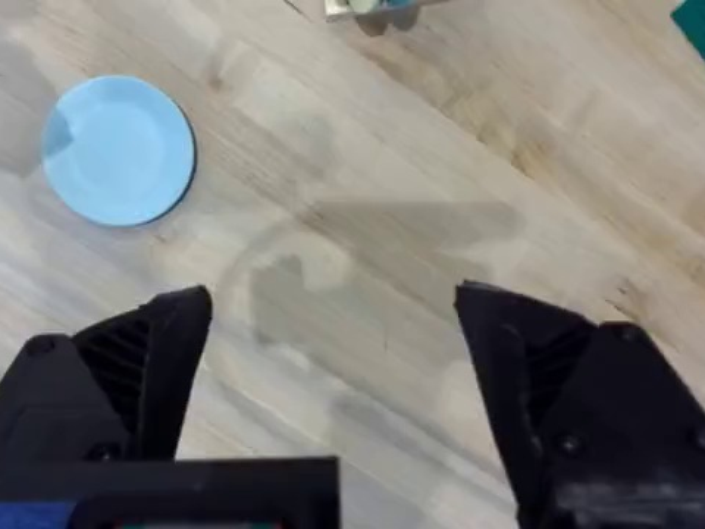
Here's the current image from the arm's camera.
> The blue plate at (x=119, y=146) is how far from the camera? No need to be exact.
Roughly 0.42 meters.
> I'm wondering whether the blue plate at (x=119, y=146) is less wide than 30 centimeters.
Yes.
